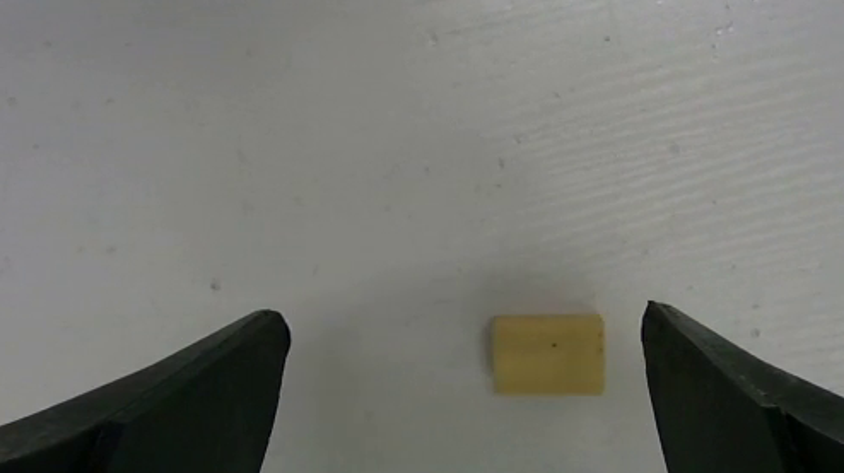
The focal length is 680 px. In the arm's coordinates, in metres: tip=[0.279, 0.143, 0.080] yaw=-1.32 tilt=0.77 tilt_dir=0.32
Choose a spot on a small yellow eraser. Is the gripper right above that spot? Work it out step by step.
Small yellow eraser: pixel (542, 352)
Where the gripper would land: (483, 279)
Error right in the picture ≈ 0.018 m
Error up in the picture ≈ -0.020 m
Picture right, in the arm's axes = (cos(yaw), sin(yaw)) = (cos(-1.32), sin(-1.32)) = (0.248, -0.969)
Picture up, in the arm's axes = (-sin(yaw), cos(yaw)) = (0.969, 0.248)
Move = error right × picture right + error up × picture up = 0.018 × (0.248, -0.969) + (-0.020) × (0.969, 0.248) = (-0.015, -0.022) m
Target = tip + move = (0.279, 0.143) + (-0.015, -0.022) = (0.264, 0.121) m
Length of the move = √((-0.015)² + (-0.022)²) = 0.027 m
Lined up (within 0.02 m)? 0.027 ≥ 0.02, so no
